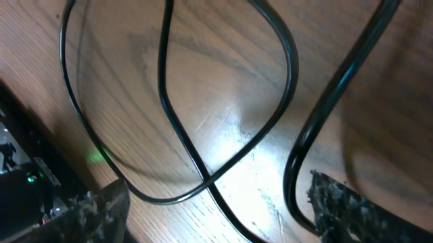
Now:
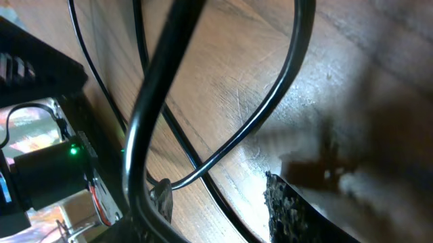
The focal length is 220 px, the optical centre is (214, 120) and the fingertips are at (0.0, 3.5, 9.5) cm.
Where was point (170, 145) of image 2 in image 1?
[163, 166]
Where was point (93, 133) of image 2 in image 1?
[50, 160]
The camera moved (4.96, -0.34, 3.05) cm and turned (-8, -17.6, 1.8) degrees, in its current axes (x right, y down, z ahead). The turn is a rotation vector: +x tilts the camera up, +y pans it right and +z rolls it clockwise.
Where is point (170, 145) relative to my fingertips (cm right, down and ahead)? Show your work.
Match in image 1: (163, 166)
Lens distortion: small
Corrected for the turn = (163, 166) rotated by (8, 17.6, -1.8) degrees = (233, 134)
Parallax in x = 233 − 170 = 63 px
Pixels from centre = 233 − 214 = 19 px
Depth = (focal length × move right − pixels from centre × move ahead) ÷ parallax = (220 × 4.96 − 19 × 3.05) ÷ 63 = (1091.2 − 57.95) ÷ 63 = 1033.25 ÷ 63 = 16.4 cm
Right of the camera = (x − centre x) × depth ÷ focal length = (170 − 214) × 16.4 ÷ 220 = -3.3 cm
Down from the camera = (y − centre y) × depth ÷ focal length = (145 − 120) × 16.4 ÷ 220 = 1.9 cm
From the fingertips = (right, down, depth) − fingertips = (-3.3, 1.9, 16.4) − (0.0, 3.5, 9.5) = (-3.3, -1.6, 6.9) cm
Between the fingers? no
